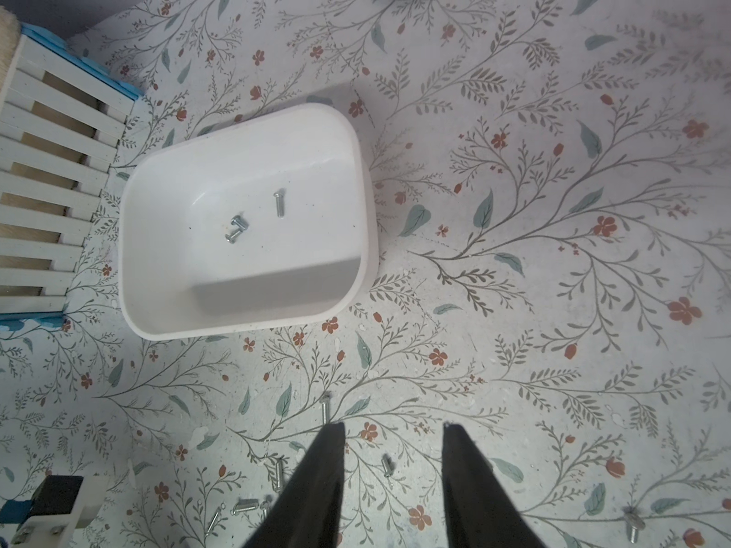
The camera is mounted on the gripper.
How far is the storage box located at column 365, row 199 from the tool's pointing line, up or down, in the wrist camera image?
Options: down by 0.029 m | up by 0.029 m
up by 0.029 m
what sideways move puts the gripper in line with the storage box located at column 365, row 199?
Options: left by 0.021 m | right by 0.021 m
left by 0.021 m
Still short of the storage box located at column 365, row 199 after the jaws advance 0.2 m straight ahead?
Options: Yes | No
No
